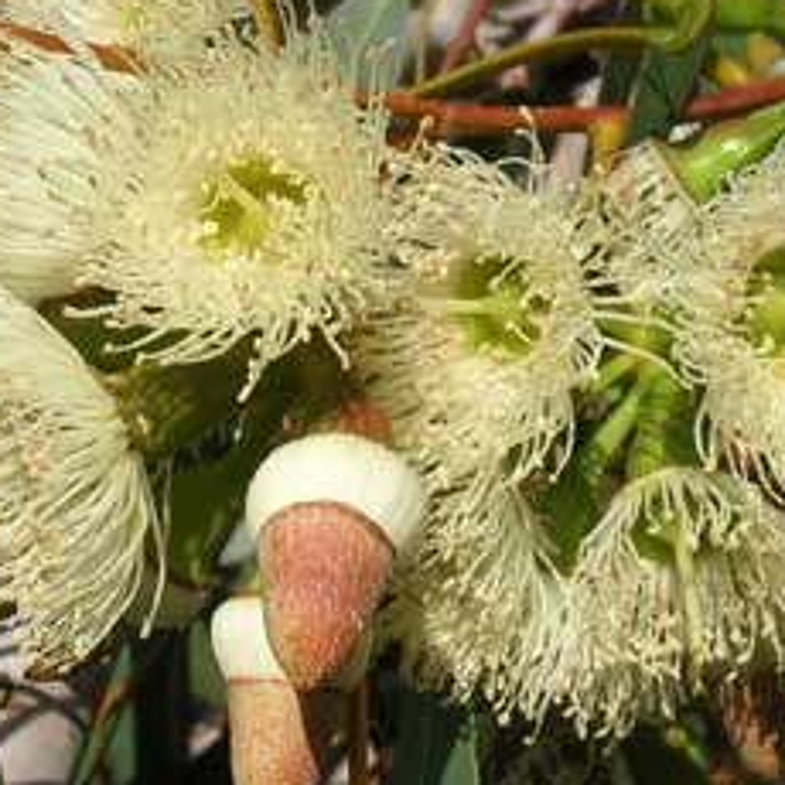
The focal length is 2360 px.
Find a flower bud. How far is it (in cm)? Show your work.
Position in the image: (329, 544)
Opposite edges: (298, 687), (349, 435)
Span in the image = sqrt((349 - 298)^2 + (687 - 435)^2) = 257 px
Physical span ≈ 2.2 cm
Depth = focal length * physical span / span in the image = 2360 * 2.2 / 257 = 20.2 cm
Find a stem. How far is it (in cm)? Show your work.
Position in the image: (534, 56)
Opposite edges: (411, 93), (646, 32)
Span in the image = sqrt((646 - 411)^2 + (93 - 32)^2) = 243 px
Physical span ≈ 2.3 cm
Depth = focal length * physical span / span in the image = 2360 * 2.3 / 243 = 22.3 cm
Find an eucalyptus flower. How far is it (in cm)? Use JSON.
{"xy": [29, 469], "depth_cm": 21.2}
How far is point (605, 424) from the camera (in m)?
0.223
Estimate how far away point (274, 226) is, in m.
0.214
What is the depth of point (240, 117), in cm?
21.3
